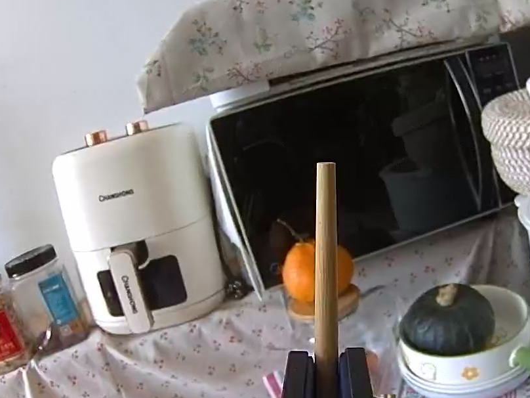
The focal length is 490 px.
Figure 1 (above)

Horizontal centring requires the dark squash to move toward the left.
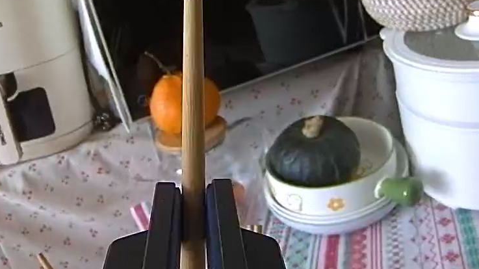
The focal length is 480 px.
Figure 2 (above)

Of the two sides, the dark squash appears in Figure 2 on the right.
